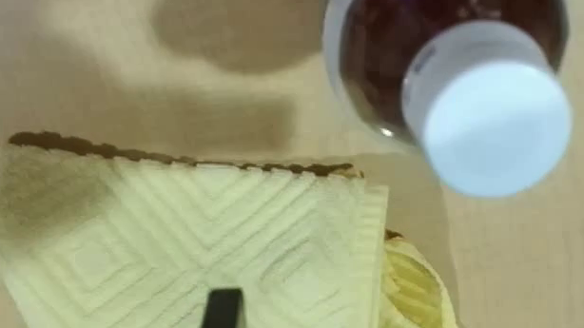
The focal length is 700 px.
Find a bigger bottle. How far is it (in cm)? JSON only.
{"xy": [444, 35], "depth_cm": 14.8}
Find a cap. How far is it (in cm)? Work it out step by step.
Location: (482, 97)
Edges: (443, 32), (530, 185)
Apparent size = √((530 - 443)² + (185 - 32)²) = 176 px
Actual size ≈ 3.7 cm
Distance = focal length · actual size / apparent size = 700 · 3.7 / 176 = 14.7 cm
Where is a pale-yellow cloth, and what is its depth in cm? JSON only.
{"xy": [119, 235], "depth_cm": 35.5}
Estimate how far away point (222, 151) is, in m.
0.37
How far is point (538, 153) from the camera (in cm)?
14.4
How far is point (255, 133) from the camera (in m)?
0.36
